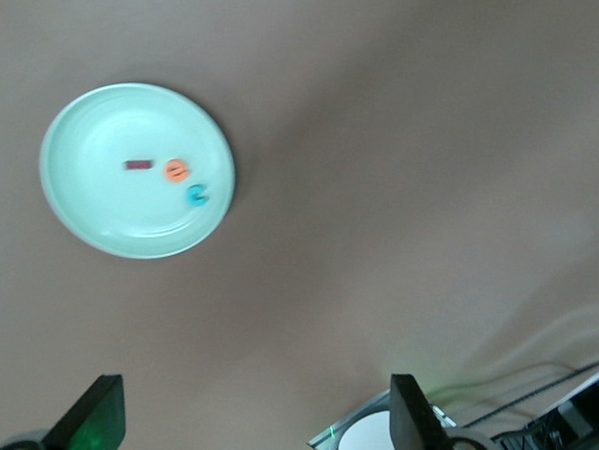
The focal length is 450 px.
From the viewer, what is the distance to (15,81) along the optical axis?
1.447ft

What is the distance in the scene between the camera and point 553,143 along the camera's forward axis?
56.5 cm

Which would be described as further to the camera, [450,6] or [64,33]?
[450,6]

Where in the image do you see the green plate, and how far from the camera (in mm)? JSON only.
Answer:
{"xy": [104, 221], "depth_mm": 504}

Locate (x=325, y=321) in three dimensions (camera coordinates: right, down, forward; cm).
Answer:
(3.5, 13.2, 62.4)

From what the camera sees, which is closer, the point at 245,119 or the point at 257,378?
the point at 245,119

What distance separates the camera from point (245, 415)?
0.67 m

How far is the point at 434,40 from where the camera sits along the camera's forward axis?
49.0cm

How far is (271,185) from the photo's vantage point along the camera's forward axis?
530 millimetres

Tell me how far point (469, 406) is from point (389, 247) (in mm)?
341

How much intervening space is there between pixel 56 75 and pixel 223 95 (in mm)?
170

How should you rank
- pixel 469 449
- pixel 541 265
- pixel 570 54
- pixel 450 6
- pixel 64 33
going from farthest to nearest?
pixel 541 265 → pixel 570 54 → pixel 450 6 → pixel 64 33 → pixel 469 449

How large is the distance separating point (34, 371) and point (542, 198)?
2.319ft

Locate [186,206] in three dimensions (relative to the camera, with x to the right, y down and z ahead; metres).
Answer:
(-0.130, -0.021, 0.516)

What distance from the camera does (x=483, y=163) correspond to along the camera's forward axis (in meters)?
0.56

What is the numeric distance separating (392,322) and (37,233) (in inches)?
18.54

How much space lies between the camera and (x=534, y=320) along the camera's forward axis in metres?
0.68

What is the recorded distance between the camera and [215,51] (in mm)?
460
